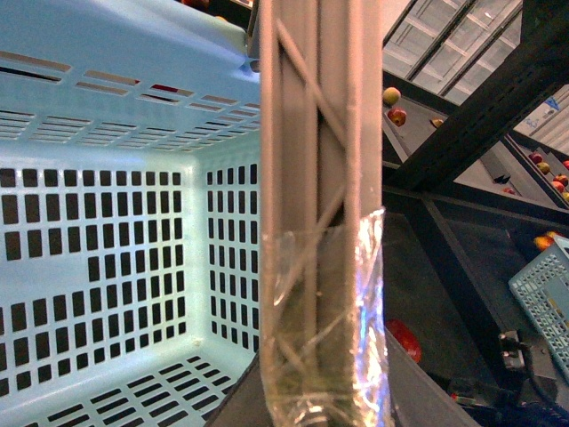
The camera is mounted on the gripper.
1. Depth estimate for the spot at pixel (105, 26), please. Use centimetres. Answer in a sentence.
From the viewpoint of this photo, the spot at pixel (105, 26) is 11.3 cm away.
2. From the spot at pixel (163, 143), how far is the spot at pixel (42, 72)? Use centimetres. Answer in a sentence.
The estimated distance from the spot at pixel (42, 72) to the spot at pixel (163, 143) is 15.3 cm.
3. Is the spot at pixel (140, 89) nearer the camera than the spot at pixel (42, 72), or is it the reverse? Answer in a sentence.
Of the spot at pixel (140, 89) and the spot at pixel (42, 72), the shallower in depth is the spot at pixel (42, 72).
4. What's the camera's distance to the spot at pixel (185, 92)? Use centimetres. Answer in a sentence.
The spot at pixel (185, 92) lies at roughly 18.4 cm from the camera.
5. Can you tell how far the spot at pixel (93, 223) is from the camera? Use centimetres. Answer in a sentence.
Along the camera's viewing axis, the spot at pixel (93, 223) is 29.4 cm out.
